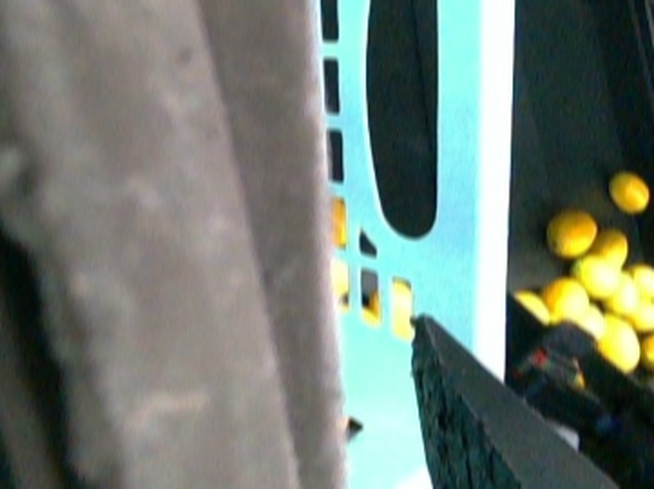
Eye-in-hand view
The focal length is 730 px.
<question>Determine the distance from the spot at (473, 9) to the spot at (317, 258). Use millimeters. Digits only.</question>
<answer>175</answer>
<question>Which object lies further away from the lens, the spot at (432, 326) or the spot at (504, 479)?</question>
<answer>spot at (432, 326)</answer>
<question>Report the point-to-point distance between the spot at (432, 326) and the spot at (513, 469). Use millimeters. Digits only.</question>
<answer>27</answer>
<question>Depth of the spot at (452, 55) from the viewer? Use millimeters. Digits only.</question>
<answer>244</answer>
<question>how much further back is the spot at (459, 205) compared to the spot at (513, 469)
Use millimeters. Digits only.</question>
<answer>180</answer>
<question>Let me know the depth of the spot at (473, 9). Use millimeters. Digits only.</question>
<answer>233</answer>
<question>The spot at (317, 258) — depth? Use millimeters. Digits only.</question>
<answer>84</answer>
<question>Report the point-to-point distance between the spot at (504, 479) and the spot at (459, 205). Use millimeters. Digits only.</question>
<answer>185</answer>
